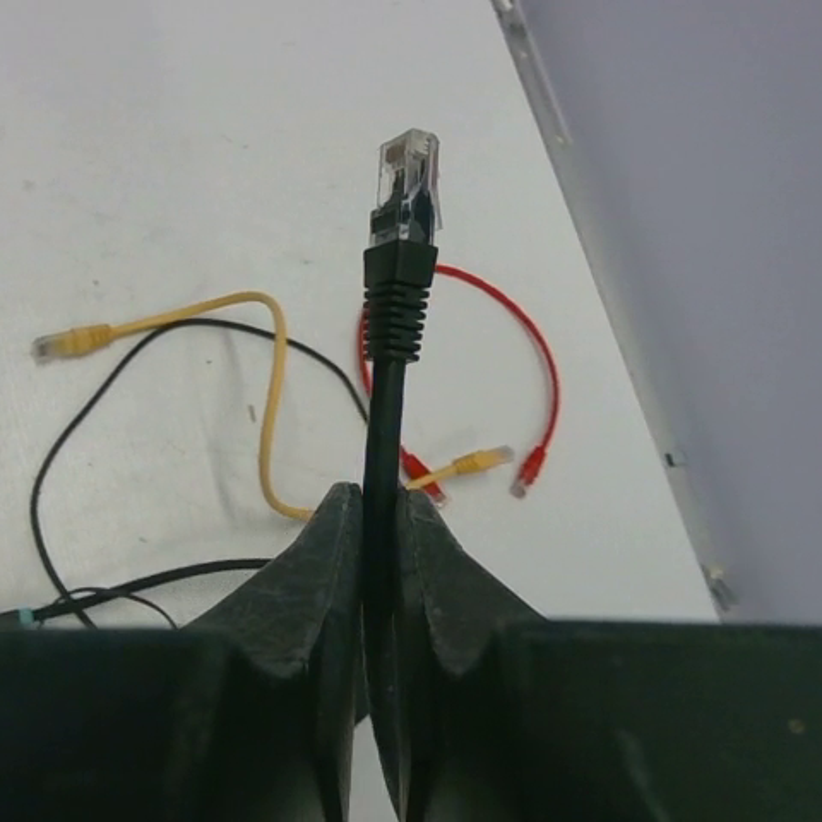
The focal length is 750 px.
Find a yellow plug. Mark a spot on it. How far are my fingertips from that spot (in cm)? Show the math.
Where the fingertips would meet: at (376, 501), depth ≈ 14.9 cm
Yellow plug: at (72, 343), depth ≈ 42.4 cm
Forward = object depth - fingertip depth = 42.4 - 14.9 = 27.5 cm
Right of the fingertips ≈ -18.0 cm
Down from the fingertips ≈ -5.6 cm
Straight-line distance = √(forward² + right² + down²) = √(27.5² + (-18.0)² + (-5.6)²) = 33.3 cm
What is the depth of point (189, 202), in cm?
50.1
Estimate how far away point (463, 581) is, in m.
0.094
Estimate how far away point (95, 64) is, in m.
0.499
